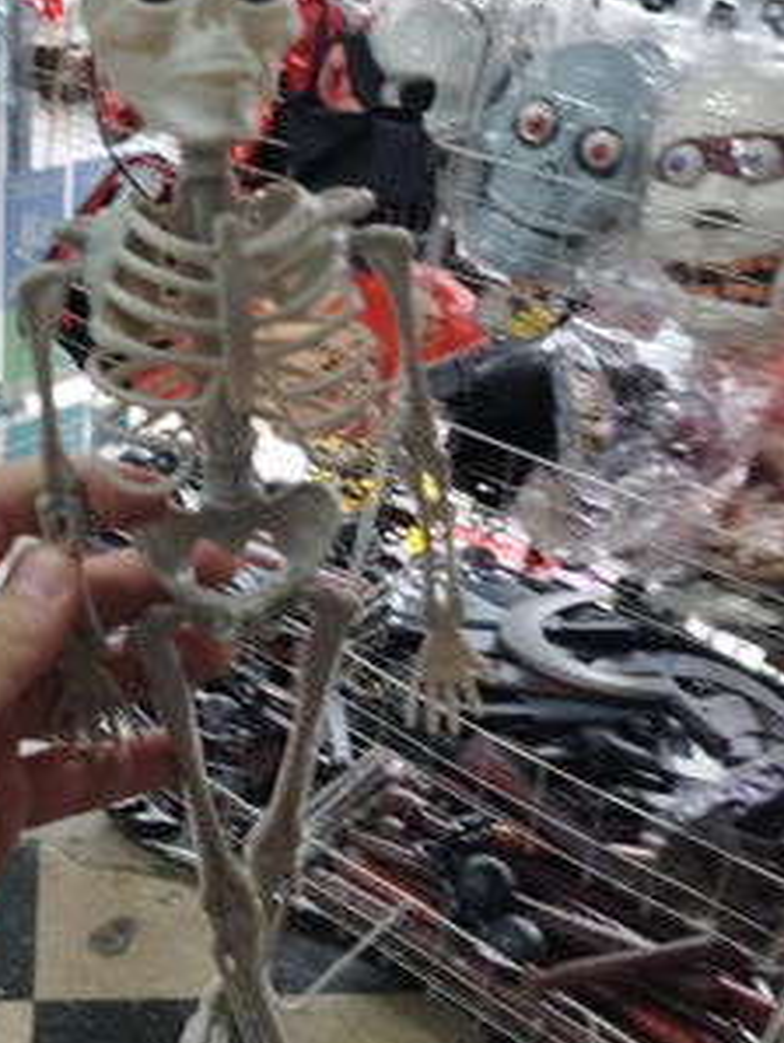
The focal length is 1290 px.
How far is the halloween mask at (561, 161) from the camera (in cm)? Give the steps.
Endpoints: (584, 38), (532, 288)
True span ≈ 27.9 cm
Span in pixels = sqrt((584 - 532)^2 + (288 - 38)^2) = 255 px
Distance = focal length * true span / span in pixels = 1290 * 27.9 / 255 = 141.1 cm
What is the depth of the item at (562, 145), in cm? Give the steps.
Endpoints: (584, 37), (532, 288)
True span ≈ 28.0 cm
Span in pixels = sqrt((584 - 532)^2 + (288 - 37)^2) = 256 px
Distance = focal length * true span / span in pixels = 1290 * 28.0 / 256 = 141.1 cm
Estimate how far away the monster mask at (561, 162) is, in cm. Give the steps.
Endpoints: (583, 38), (533, 289)
True span ≈ 27.9 cm
Span in pixels = sqrt((583 - 533)^2 + (289 - 38)^2) = 256 px
Distance = focal length * true span / span in pixels = 1290 * 27.9 / 256 = 140.6 cm
